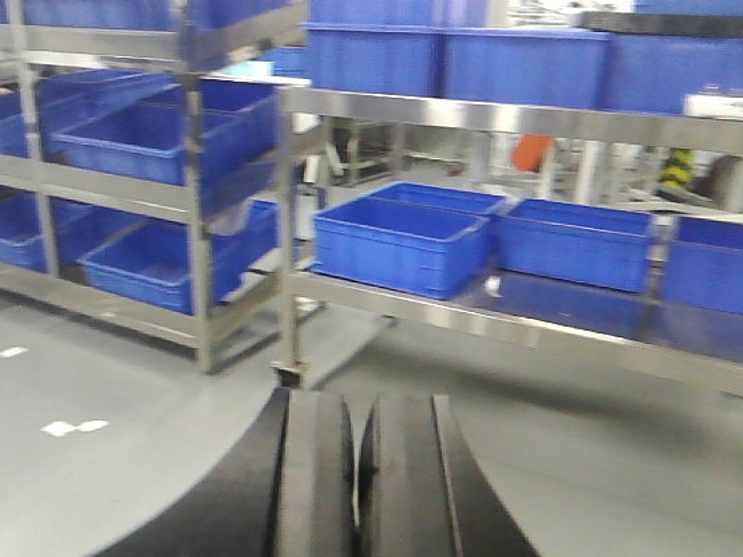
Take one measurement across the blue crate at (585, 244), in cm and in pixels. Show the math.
Actual span ≈ 35.2 cm
Edge pixels: (500, 232), (647, 253)
Span in pixels = sqrt((647 - 500)^2 + (253 - 232)^2) = 148 px
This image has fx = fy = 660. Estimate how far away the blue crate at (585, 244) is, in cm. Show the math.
Depth = focal length * actual span / span in pixels = 660 * 35.2 / 148 = 157.0 cm
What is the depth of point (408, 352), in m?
2.275
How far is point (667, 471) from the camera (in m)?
1.712
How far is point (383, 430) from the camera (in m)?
0.103
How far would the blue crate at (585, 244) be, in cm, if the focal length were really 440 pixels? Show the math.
Depth = focal length * actual span / span in pixels = 440 * 35.2 / 148 = 104.6 cm
